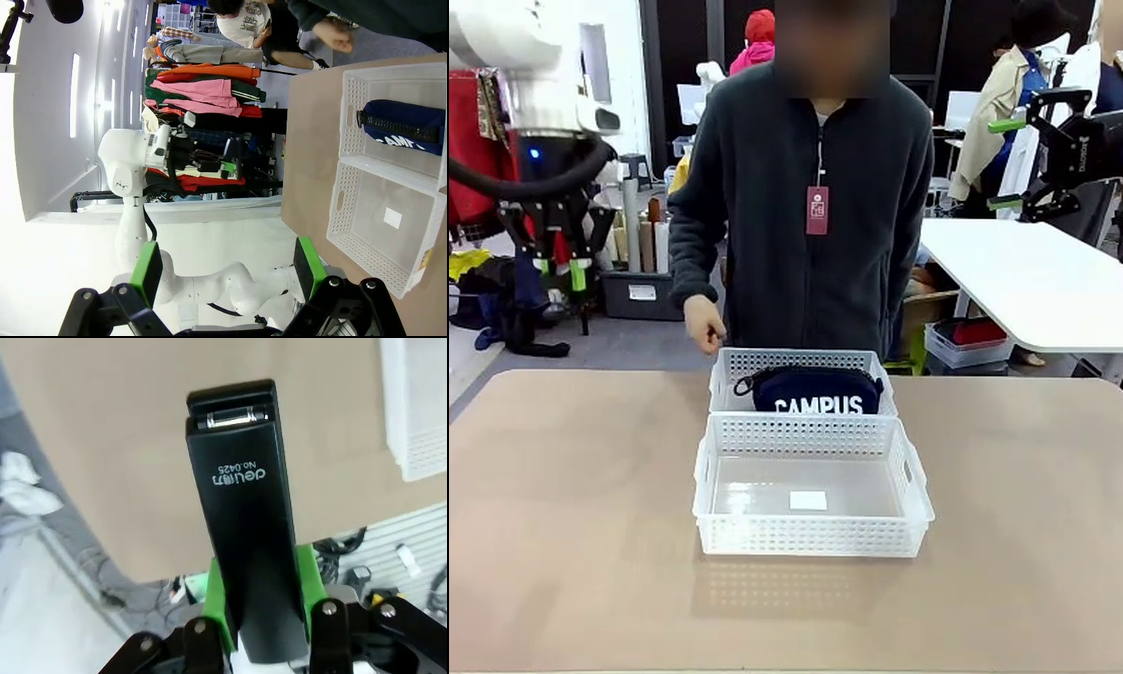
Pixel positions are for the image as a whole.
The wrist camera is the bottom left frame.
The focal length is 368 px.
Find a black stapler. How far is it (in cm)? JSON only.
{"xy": [245, 525], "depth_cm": 11.4}
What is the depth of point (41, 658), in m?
1.24
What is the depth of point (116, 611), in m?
1.93
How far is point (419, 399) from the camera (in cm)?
44.6
